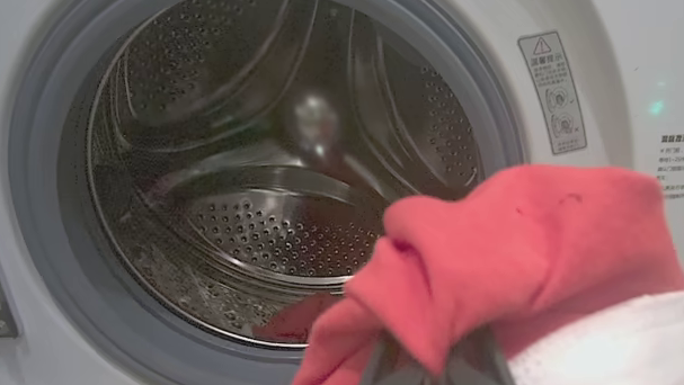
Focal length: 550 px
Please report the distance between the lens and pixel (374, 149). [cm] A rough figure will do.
Roughly 39 cm
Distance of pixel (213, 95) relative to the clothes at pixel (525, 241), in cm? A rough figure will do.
Roughly 32 cm
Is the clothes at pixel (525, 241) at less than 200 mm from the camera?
Yes
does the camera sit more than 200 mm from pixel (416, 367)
No
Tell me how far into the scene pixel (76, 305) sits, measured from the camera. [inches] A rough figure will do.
Roughly 16 in
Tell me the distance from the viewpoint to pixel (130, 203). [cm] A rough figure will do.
Roughly 42 cm
